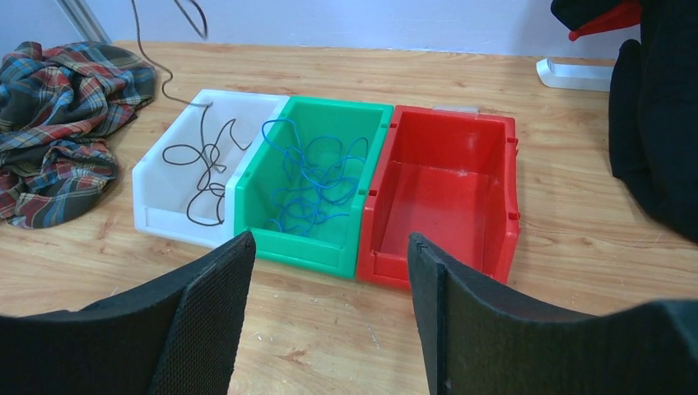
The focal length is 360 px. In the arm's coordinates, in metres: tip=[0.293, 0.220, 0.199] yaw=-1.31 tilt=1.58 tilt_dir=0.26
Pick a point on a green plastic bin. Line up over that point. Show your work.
Green plastic bin: at (321, 251)
Spot straight below the gripper: (364, 368)
Error right in the picture ≈ -0.032 m
Error up in the picture ≈ 0.086 m
Picture right, in the arm's axes = (cos(yaw), sin(yaw)) = (cos(-1.31), sin(-1.31)) = (0.258, -0.966)
Picture up, in the arm's axes = (-sin(yaw), cos(yaw)) = (0.966, 0.258)
Move = error right * picture right + error up * picture up = -0.032 * (0.258, -0.966) + 0.086 * (0.966, 0.258) = (0.075, 0.053) m
Goal = tip + move = (0.293, 0.220) + (0.075, 0.053) = (0.368, 0.273) m
Length of the move = sqrt(0.075^2 + 0.053^2) = 0.092 m
Lined up to begin with (within 0.02 m)? 0.092 >= 0.02, so no
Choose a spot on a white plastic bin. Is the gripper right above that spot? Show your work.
White plastic bin: at (165, 181)
Spot straight below the gripper: (364, 368)
Error right in the picture ≈ -0.211 m
Error up in the picture ≈ 0.183 m
Picture right, in the arm's axes = (cos(yaw), sin(yaw)) = (cos(-1.31), sin(-1.31)) = (0.258, -0.966)
Picture up, in the arm's axes = (-sin(yaw), cos(yaw)) = (0.966, 0.258)
Move = error right * picture right + error up * picture up = -0.211 * (0.258, -0.966) + 0.183 * (0.966, 0.258) = (0.122, 0.251) m
Goal = tip + move = (0.293, 0.220) + (0.122, 0.251) = (0.415, 0.471) m
Length of the move = sqrt(0.122^2 + 0.251^2) = 0.279 m
Lined up (within 0.02 m)? 0.279 >= 0.02, so no
